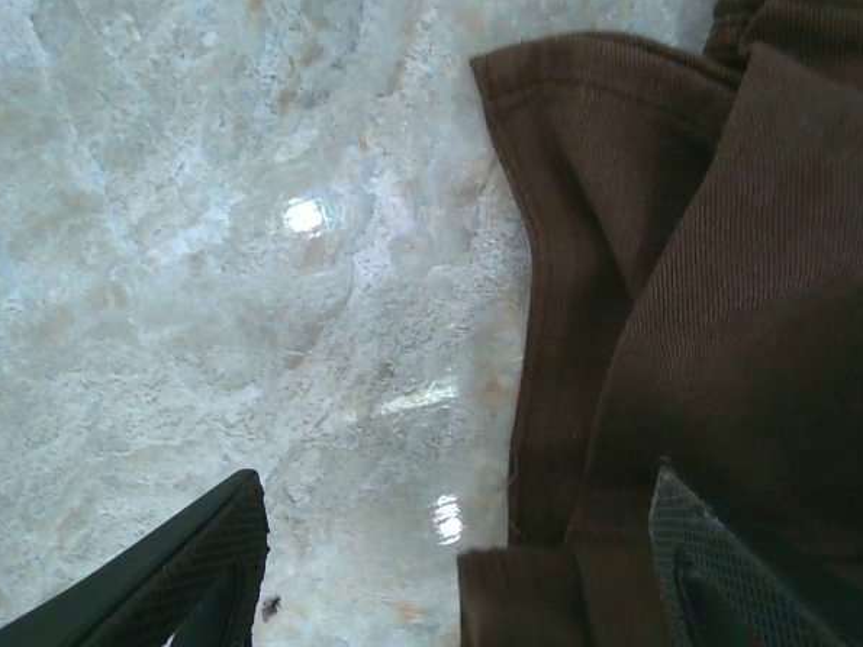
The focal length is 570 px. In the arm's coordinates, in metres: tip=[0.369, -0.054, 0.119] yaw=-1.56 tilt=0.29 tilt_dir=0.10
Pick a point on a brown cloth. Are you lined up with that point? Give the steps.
Brown cloth: at (717, 203)
Where the gripper would land: (466, 339)
Offset right in the image: about 0.067 m
Offset up in the image: about 0.047 m
Image right, in the arm's axes = (cos(yaw), sin(yaw)) = (cos(-1.56), sin(-1.56)) = (0.011, -1.000)
Image up, in the arm's axes = (-sin(yaw), cos(yaw)) = (1.000, 0.011)
Move = offset right * image right + offset up * image up = 0.067 * (0.011, -1.000) + 0.047 * (1.000, 0.011) = (0.048, -0.066) m
New position = tip + move = (0.369, -0.054) + (0.048, -0.066) = (0.417, -0.120) m
Length of the move = sqrt(0.048^2 + (-0.066)^2) = 0.082 m
Lined up (within 0.02 m)? 0.082 >= 0.02, so no
